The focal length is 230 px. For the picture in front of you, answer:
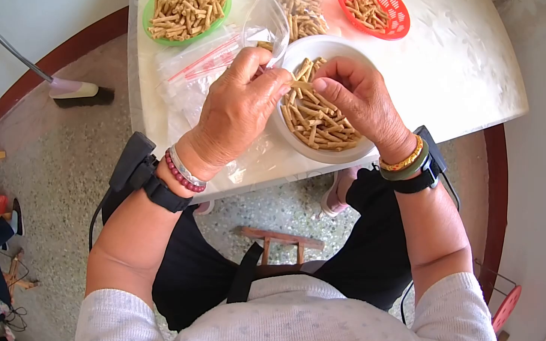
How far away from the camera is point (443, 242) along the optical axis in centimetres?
23.4

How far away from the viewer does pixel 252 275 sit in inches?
15.09

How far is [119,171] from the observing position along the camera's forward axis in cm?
22.1

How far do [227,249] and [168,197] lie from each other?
644 mm

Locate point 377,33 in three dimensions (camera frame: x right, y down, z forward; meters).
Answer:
(0.196, -0.251, 0.340)

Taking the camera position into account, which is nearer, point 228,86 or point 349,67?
point 228,86

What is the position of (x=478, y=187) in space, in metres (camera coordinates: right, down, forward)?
(1.212, 0.116, 0.953)

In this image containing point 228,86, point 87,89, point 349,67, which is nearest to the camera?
point 228,86

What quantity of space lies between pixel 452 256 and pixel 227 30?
1.616 feet

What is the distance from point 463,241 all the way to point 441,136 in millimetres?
272

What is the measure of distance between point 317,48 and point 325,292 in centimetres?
40.7

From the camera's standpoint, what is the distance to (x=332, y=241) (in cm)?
85.6

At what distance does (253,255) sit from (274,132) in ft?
0.893

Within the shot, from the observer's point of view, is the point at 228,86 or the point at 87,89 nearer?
the point at 228,86

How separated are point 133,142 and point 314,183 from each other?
690mm

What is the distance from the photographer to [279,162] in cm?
37.7

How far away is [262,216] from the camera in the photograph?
81.9cm

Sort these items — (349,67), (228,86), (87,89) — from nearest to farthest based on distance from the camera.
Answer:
(228,86) < (349,67) < (87,89)

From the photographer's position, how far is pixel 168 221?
261mm

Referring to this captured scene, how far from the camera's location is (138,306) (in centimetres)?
19.2

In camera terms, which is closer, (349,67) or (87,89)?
(349,67)

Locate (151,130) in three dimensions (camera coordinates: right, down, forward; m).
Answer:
(-0.209, -0.068, 0.356)

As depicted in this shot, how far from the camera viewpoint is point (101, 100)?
2.331ft
